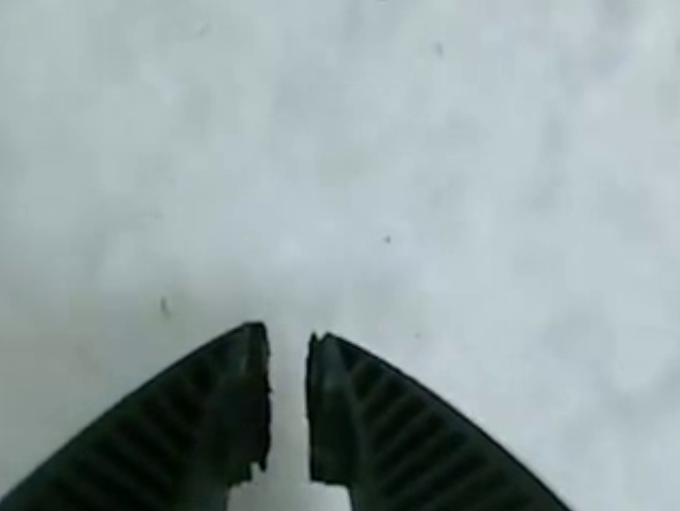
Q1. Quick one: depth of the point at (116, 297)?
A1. 13.3 centimeters

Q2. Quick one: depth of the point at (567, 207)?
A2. 13.0 centimeters

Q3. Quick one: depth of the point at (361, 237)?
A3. 13.1 centimeters

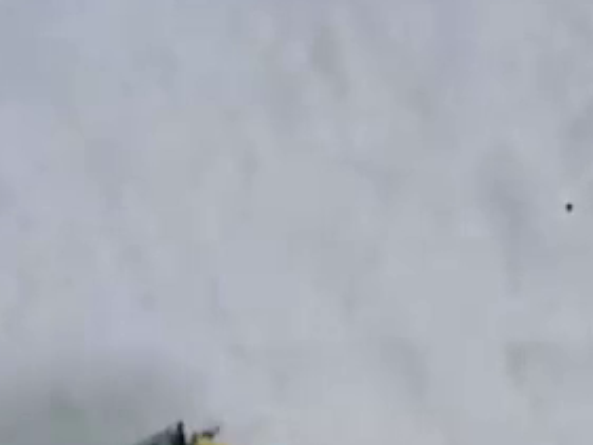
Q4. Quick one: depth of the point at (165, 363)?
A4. 13.8 centimeters

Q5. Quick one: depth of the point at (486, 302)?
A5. 14.0 centimeters

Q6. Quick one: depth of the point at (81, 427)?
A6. 13.6 centimeters

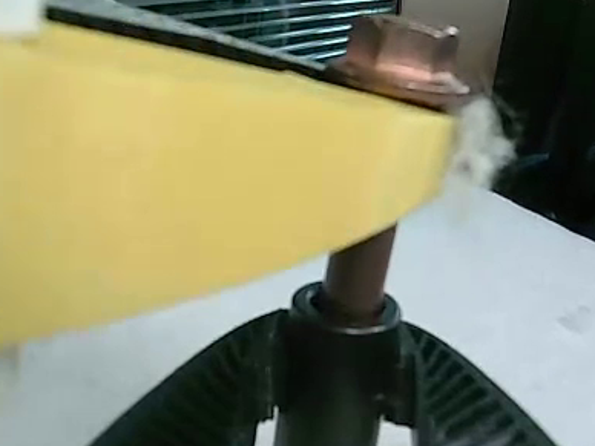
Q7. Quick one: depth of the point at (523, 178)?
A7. 72.2 centimeters

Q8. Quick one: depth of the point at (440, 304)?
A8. 38.1 centimeters

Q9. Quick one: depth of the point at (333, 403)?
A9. 12.3 centimeters

